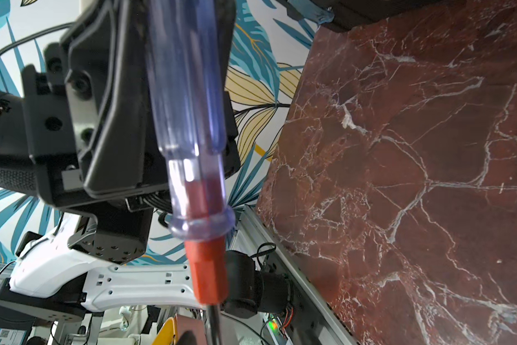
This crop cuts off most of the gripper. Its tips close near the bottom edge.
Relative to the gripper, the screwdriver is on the left.
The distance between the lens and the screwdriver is seven centimetres.
